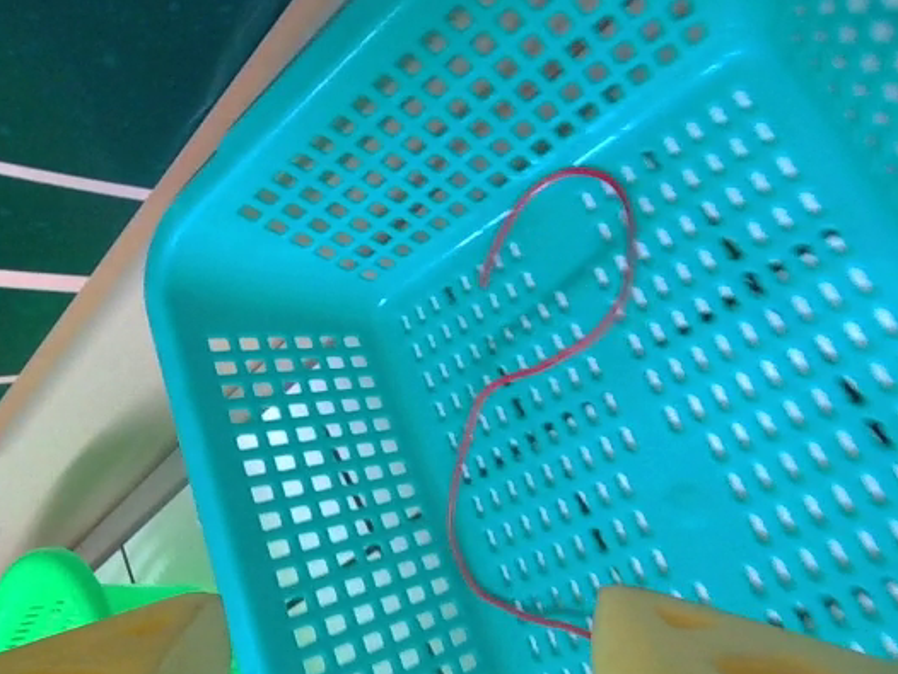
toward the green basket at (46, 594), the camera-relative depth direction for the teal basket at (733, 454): farther
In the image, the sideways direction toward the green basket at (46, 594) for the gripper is left.
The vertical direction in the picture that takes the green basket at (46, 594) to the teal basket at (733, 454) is up.
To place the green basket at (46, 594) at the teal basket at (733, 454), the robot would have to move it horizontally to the right in the image.
